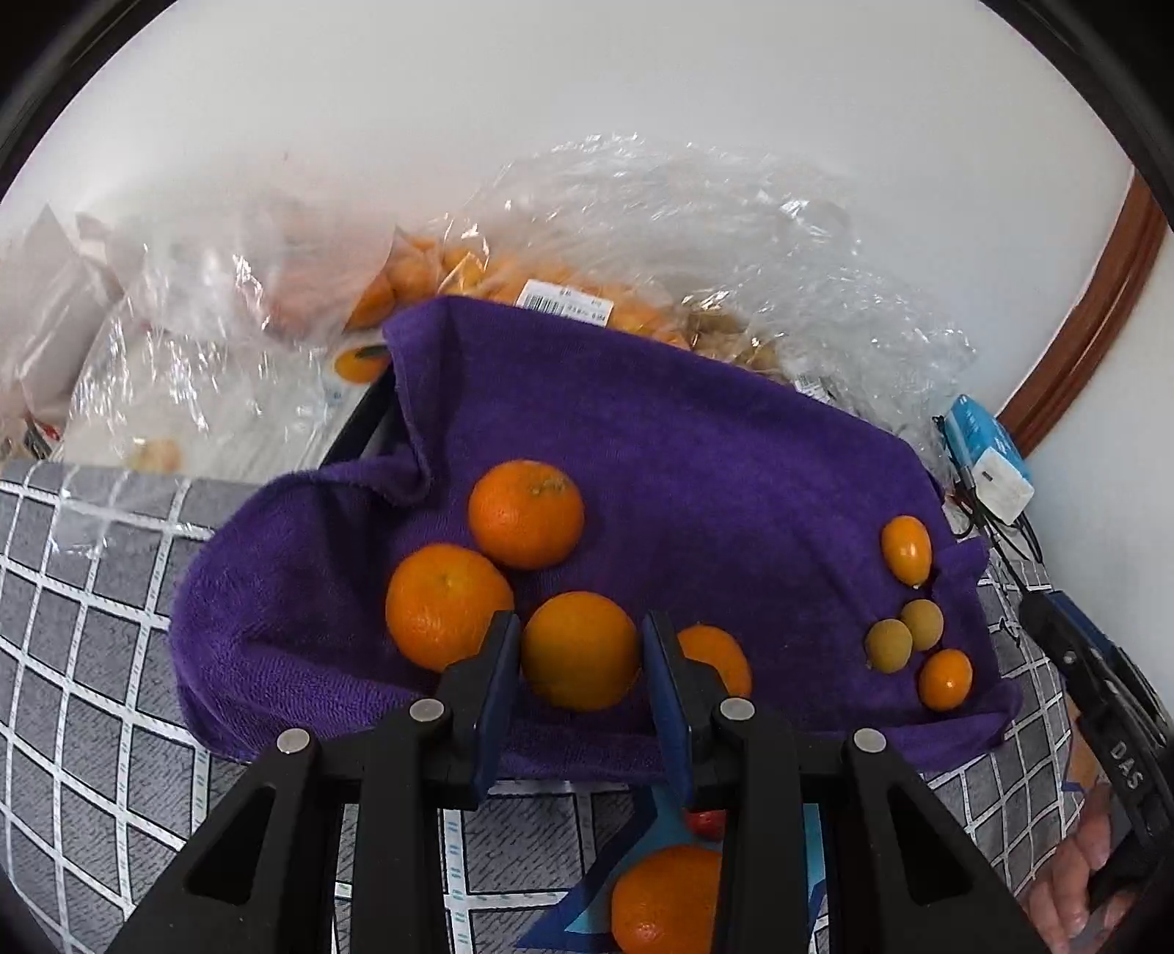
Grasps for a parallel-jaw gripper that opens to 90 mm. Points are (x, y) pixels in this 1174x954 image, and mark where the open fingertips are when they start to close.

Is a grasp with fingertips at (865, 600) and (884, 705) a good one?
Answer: Yes

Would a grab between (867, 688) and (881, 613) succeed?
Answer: Yes

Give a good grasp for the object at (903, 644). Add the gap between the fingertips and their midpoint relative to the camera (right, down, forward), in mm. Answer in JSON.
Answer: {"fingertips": [[876, 611], [885, 695]], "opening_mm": 46, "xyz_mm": [144, 69, 175]}

